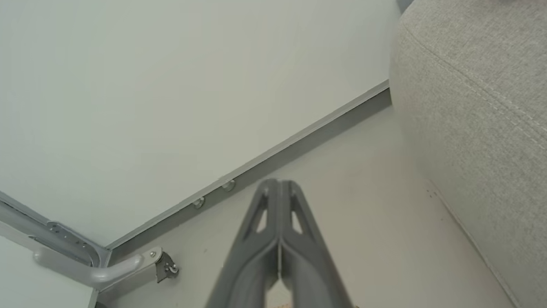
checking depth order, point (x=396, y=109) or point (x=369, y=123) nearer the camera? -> point (x=396, y=109)
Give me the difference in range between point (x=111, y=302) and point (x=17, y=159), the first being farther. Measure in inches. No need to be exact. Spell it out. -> six inches
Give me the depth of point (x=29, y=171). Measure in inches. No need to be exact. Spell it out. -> thirty-one inches
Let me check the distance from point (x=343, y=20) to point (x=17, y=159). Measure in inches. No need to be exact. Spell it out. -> thirty-one inches
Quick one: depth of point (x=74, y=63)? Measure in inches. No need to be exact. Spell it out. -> twenty-six inches
